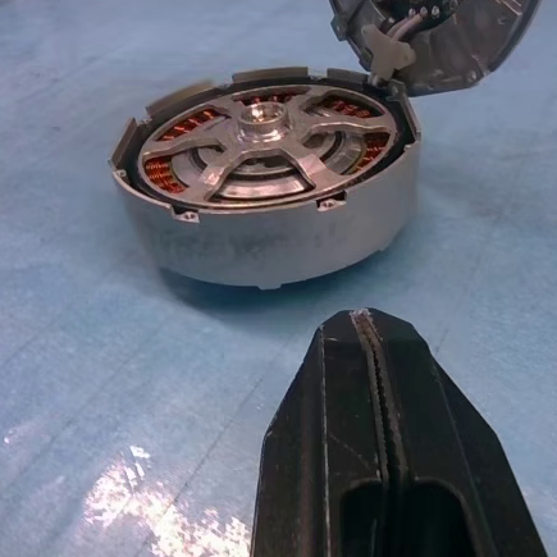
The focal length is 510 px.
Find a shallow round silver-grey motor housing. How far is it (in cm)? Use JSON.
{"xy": [270, 179], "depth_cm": 14.7}
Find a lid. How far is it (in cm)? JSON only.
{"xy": [432, 27], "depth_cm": 15.7}
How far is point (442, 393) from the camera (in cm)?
7.1
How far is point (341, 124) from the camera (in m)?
0.168
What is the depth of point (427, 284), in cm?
16.0
